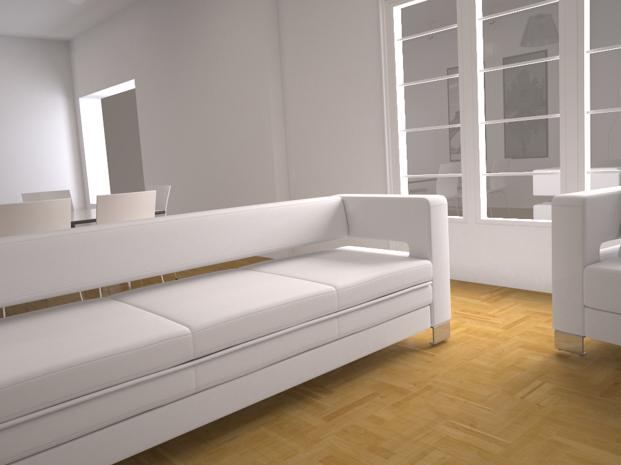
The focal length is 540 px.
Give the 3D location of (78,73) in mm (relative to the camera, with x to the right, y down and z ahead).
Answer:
(-4182, -2860, 9711)

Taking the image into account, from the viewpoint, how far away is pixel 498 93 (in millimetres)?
4170

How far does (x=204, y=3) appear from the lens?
6501mm

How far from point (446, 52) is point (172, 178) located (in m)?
4.51

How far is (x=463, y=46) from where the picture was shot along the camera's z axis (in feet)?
14.0

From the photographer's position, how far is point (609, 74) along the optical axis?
3583mm

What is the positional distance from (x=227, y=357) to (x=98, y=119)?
9.16m

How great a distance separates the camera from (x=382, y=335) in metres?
2.74

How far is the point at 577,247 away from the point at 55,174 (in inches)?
370

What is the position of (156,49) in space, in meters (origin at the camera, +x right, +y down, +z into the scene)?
(-2.15, -2.56, 7.51)

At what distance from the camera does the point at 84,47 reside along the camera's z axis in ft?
30.7

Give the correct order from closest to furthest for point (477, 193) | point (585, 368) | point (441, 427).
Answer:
point (441, 427)
point (585, 368)
point (477, 193)

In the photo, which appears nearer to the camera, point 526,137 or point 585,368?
point 585,368

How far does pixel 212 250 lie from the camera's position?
2.75 metres

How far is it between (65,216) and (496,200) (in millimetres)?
3263

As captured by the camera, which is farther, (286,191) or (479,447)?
(286,191)

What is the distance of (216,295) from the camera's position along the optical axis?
2.38 metres

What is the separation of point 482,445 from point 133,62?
7647 millimetres

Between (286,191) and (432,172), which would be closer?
(432,172)

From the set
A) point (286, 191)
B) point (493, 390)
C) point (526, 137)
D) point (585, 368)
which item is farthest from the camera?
point (286, 191)

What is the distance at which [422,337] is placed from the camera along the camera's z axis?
10.7 ft

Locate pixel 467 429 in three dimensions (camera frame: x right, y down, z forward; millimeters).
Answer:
(620, 777, 2161)

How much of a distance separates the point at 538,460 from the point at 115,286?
426 centimetres
